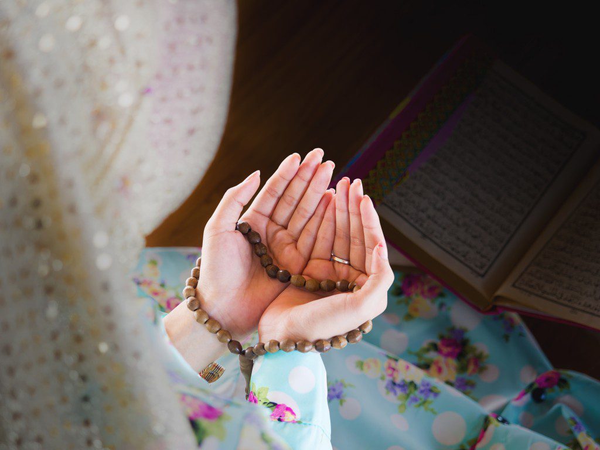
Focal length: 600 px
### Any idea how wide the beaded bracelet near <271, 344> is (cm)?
Roughly 17.5 cm.

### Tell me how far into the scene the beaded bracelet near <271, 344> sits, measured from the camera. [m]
Roughly 0.552 m.

